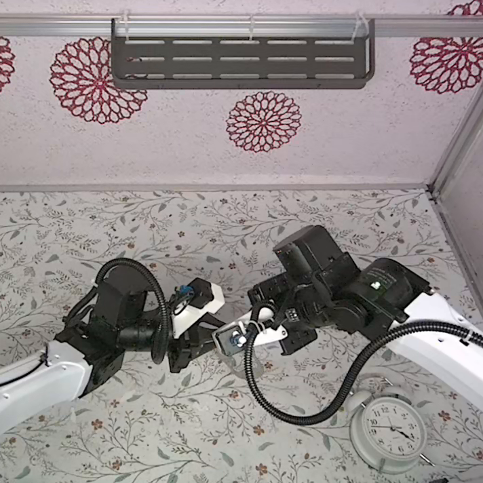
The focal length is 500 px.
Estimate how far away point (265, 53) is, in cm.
95.4
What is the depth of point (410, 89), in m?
1.083
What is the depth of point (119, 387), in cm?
92.2
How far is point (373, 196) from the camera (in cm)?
123.3
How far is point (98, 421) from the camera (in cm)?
88.1
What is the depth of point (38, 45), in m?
0.996
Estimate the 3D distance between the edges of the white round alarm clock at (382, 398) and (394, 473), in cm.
11.4
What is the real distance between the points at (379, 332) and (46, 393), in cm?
36.6
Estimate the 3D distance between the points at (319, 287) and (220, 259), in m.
0.549
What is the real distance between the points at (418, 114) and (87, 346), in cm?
91.5
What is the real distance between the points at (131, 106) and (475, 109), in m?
0.746
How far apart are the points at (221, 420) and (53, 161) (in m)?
0.712
